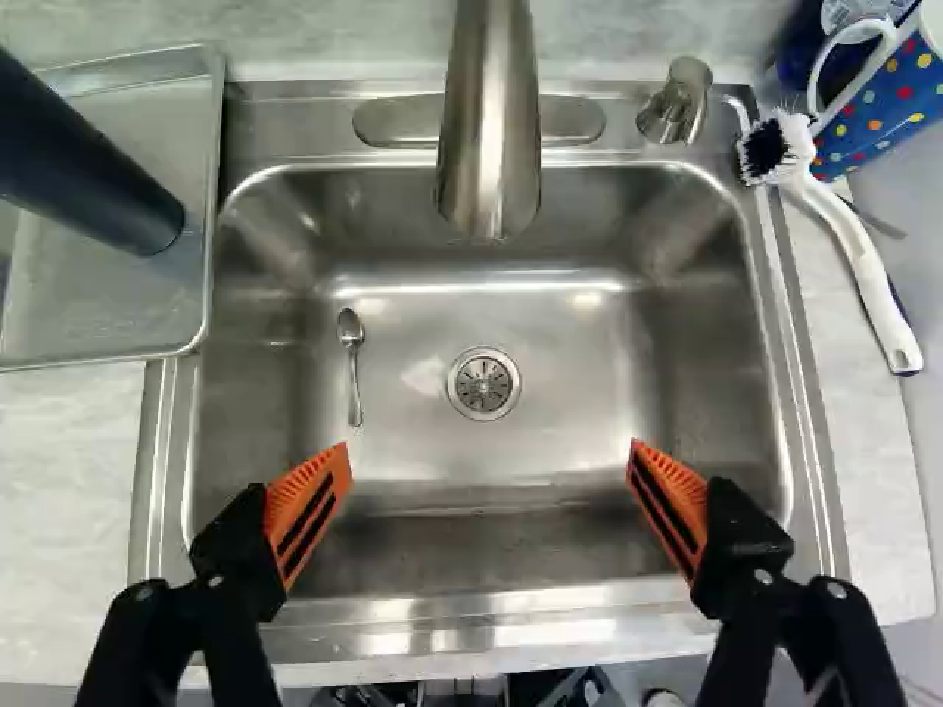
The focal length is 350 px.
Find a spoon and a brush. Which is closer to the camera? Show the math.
Spoon: pixel (352, 364), depth ≈ 53.3 cm
Brush: pixel (847, 243), depth ≈ 34.9 cm
Depths: 34.9 < 53.3
Answer: brush
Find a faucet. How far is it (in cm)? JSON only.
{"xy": [491, 124], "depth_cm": 14.7}
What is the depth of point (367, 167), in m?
0.363
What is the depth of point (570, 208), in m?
0.435
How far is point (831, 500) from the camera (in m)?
0.321
